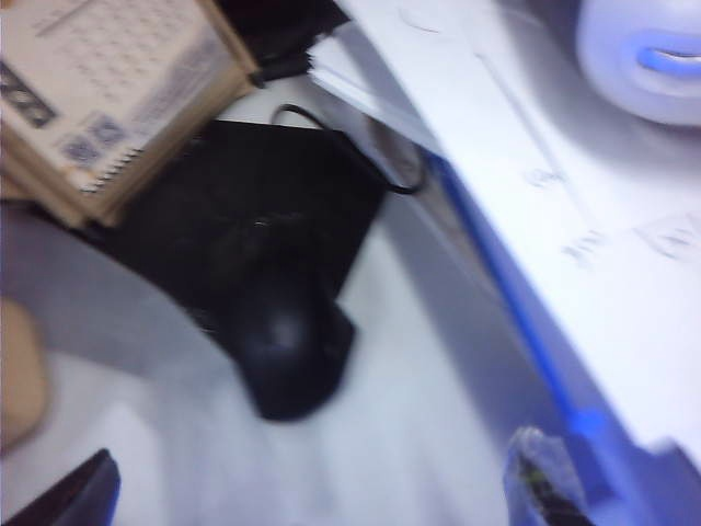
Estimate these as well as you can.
> Relative to my gripper, is the black mouse at (x=287, y=341) on the left or the right?
Left.
> Is the cardboard box at (x=100, y=89) less than 18 cm from the gripper's fingertips? True or false?
False.
> How far must the jaws travel forward to reach the level of the black mouse at (x=287, y=341)? Round it.
Roughly 10 cm.
